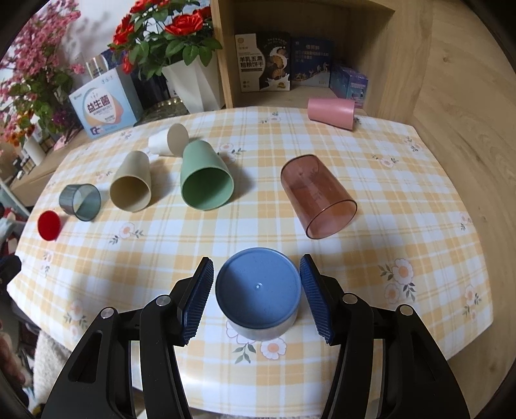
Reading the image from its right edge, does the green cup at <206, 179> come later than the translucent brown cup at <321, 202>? Yes
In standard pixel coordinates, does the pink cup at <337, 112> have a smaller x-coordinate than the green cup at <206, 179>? No
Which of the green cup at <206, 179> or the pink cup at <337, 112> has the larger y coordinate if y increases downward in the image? The green cup
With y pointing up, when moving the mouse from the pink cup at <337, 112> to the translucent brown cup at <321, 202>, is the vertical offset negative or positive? Negative
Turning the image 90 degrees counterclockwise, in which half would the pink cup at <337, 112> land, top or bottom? Top
